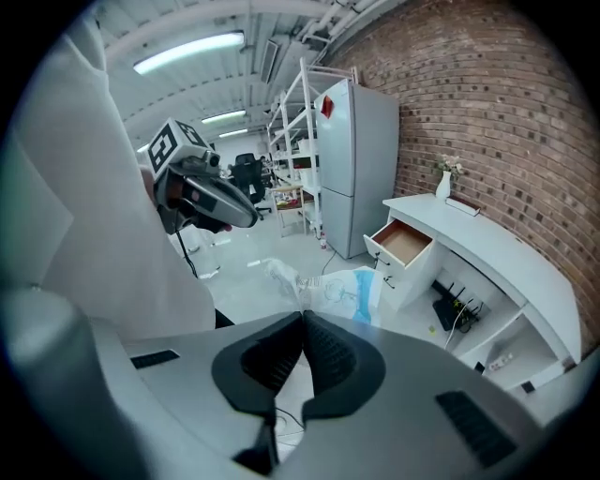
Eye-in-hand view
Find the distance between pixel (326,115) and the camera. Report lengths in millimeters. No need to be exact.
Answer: 998 millimetres
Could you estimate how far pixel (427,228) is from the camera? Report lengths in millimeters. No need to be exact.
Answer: 606 millimetres
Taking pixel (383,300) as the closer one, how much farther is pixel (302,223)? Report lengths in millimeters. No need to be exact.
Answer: 1380 millimetres
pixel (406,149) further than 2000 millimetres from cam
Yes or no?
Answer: No
